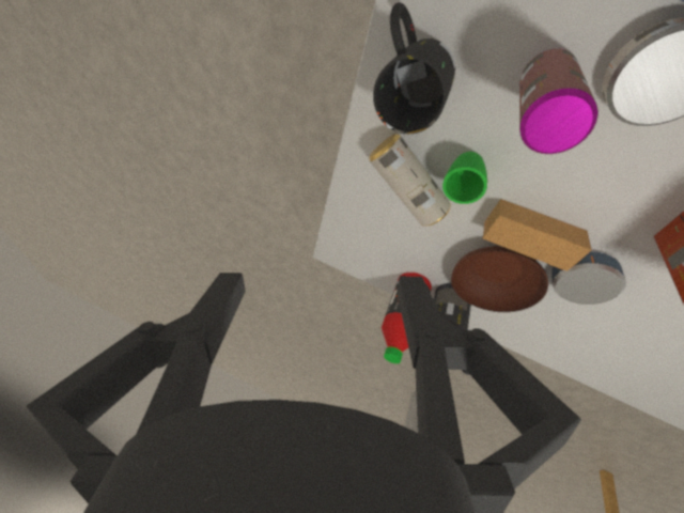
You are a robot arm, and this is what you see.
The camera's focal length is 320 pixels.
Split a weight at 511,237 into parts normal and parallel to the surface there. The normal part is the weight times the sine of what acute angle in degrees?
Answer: 90°
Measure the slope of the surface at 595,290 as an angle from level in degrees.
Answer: 0°
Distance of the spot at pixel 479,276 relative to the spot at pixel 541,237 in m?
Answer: 0.151 metres
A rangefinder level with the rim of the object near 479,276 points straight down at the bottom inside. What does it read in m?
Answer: 0.037 metres
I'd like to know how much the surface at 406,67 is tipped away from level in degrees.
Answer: 0°
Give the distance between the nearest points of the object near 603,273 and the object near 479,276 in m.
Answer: 0.006 metres
